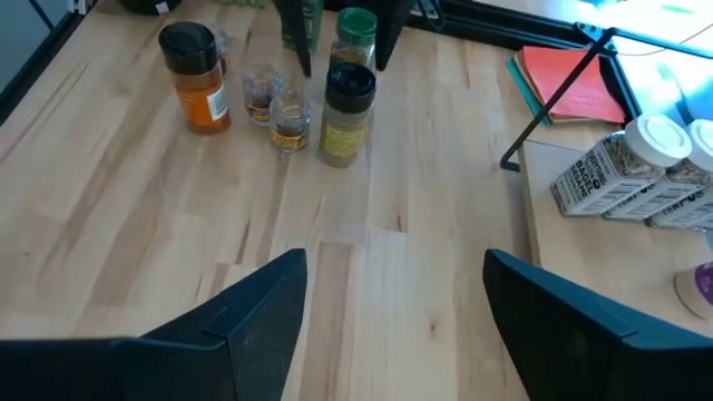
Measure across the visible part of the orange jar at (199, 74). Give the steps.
Physical size ≈ 4.7 cm
Endpoints: (173, 85), (223, 66)
Apparent size = √((223 - 173)² + (85 - 66)²) = 53 px
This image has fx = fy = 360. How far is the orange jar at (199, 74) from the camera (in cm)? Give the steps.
Distance from the camera = focal length × physical size / apparent size = 360 × 4.7 / 53 = 31.9 cm
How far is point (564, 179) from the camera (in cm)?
35.0
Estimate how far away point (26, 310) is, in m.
0.274
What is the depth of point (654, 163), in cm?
27.4
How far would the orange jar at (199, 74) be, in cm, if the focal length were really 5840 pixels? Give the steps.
Distance from the camera = focal length × physical size / apparent size = 5840 × 4.7 / 53 = 517.9 cm
